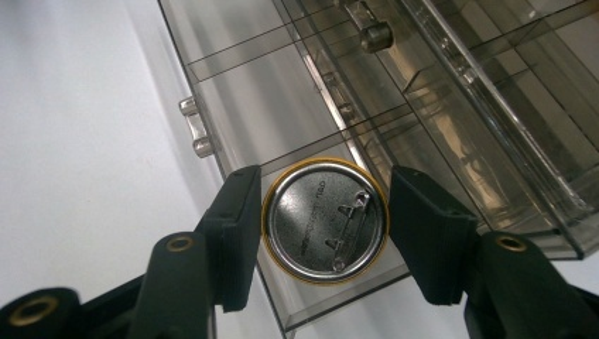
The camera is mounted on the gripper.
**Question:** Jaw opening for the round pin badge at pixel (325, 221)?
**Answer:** 3.5 cm.

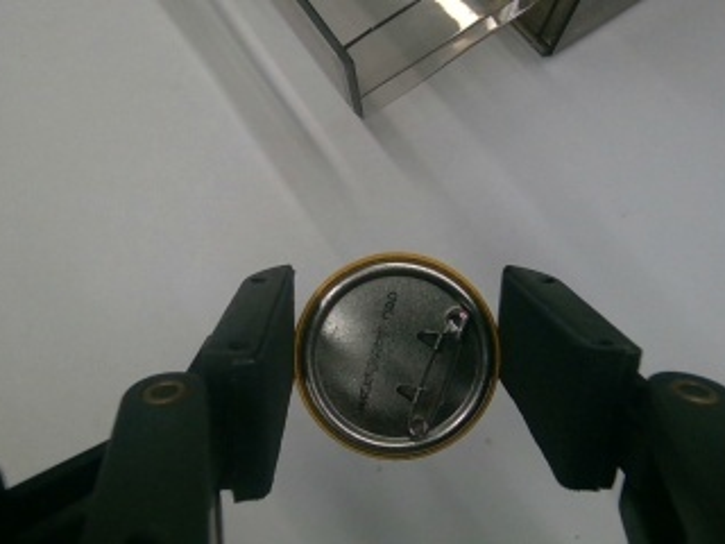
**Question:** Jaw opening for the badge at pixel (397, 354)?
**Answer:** 3.5 cm.

